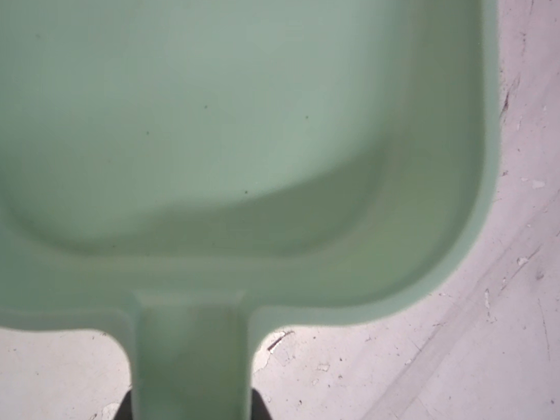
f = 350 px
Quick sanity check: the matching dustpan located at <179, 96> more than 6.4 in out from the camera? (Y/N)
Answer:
N.
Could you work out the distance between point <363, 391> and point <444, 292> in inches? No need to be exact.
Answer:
3
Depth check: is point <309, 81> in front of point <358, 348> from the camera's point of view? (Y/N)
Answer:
Y.
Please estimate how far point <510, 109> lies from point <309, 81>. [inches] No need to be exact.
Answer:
8
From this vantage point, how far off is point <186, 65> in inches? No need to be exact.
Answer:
4
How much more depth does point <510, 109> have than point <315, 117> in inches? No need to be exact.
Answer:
6
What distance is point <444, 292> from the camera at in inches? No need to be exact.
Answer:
10
